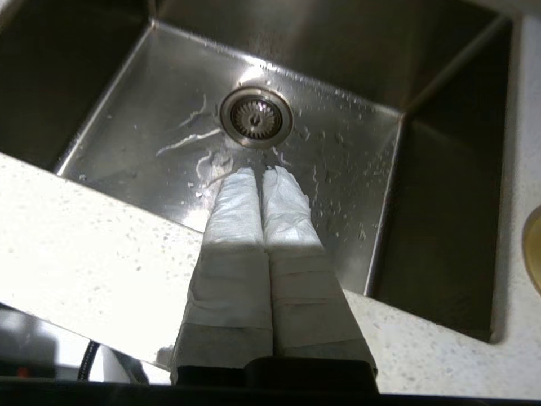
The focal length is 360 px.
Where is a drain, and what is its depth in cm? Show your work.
Position in the image: (256, 117)
Edge pixels: (220, 114), (292, 121)
Apparent span = √((292 − 220)² + (121 − 114)²) = 72 px
True span ≈ 11.9 cm
Distance = focal length × true span / apparent span = 360 × 11.9 / 72 = 59.5 cm
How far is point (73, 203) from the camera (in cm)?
27.5
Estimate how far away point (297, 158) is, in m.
0.571
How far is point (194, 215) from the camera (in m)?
0.524
